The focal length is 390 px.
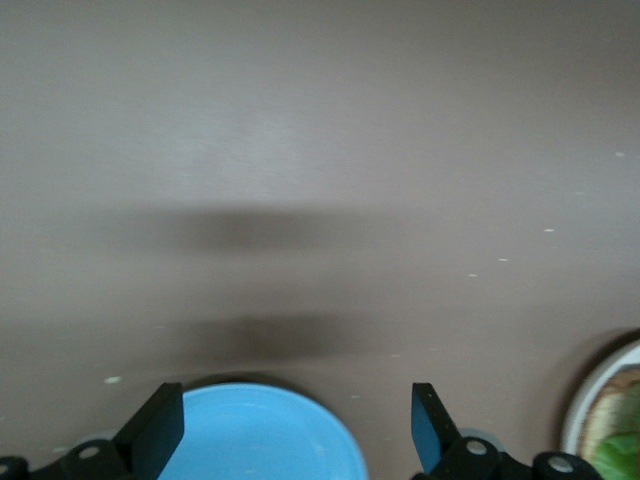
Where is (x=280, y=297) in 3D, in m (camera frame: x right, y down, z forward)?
(-0.032, 0.039, 0.288)

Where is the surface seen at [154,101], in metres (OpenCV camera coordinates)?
(-0.111, -0.094, 0.253)

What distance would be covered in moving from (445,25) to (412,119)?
72 millimetres

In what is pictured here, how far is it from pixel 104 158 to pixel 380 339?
23.7 cm

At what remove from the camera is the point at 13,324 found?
257 mm

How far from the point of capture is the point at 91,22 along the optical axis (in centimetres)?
24.0

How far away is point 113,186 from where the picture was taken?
256mm

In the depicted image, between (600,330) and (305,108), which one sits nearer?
(305,108)

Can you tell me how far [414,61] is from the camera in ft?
0.92

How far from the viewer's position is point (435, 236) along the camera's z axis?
0.30 meters

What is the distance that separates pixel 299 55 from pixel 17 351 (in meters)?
0.28

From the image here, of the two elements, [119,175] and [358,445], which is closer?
[119,175]

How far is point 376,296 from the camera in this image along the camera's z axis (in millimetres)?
302

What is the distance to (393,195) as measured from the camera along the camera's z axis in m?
0.29

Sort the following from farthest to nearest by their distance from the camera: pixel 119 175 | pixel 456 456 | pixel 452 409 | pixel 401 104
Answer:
1. pixel 452 409
2. pixel 401 104
3. pixel 119 175
4. pixel 456 456

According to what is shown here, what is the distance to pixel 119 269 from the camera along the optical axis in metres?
0.26

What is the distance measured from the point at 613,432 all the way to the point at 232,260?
13.98 inches
